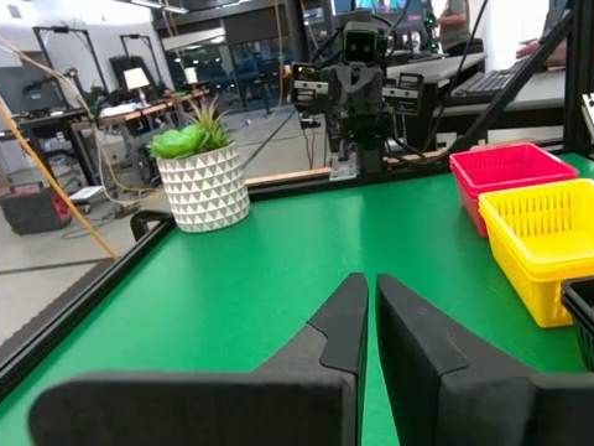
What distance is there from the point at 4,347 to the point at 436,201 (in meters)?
2.471

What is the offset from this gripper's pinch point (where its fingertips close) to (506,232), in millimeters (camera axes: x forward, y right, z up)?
(214, 157, 12)

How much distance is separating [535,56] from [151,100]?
472.1cm

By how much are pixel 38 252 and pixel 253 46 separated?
3.000 metres

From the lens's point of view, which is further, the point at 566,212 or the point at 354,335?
the point at 566,212

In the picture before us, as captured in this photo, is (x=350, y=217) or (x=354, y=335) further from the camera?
(x=350, y=217)

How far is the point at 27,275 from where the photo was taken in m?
3.106

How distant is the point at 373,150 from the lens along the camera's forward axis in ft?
2.428

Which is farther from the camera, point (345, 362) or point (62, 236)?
point (62, 236)

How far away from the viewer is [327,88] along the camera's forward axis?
568mm

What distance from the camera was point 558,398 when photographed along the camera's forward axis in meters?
0.032

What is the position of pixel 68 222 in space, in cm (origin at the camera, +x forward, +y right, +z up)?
(405.1, -219.3, 0.5)

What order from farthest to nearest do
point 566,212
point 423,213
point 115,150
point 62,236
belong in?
point 115,150 > point 62,236 > point 423,213 > point 566,212

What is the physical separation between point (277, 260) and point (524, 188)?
0.996ft

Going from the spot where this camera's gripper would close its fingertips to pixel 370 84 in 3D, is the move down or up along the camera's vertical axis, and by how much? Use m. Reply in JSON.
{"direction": "up", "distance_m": 0.207}

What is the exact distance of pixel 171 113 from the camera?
514.4 centimetres

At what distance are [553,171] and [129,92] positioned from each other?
4794 millimetres

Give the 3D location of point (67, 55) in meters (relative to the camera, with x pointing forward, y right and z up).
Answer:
(4.229, -2.298, 1.688)

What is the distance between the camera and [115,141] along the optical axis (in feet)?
14.136

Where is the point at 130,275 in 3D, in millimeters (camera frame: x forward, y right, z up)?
(586, -233, -74)

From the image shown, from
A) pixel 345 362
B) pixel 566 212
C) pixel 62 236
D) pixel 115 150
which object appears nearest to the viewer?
pixel 345 362

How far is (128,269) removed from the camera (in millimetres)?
593

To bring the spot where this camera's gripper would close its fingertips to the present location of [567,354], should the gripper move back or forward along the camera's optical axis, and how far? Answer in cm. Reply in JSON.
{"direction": "forward", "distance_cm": 16.9}

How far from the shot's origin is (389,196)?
0.665 meters

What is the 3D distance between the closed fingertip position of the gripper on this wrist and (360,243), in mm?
419

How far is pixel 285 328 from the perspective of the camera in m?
0.388

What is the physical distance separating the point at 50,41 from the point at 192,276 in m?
4.618
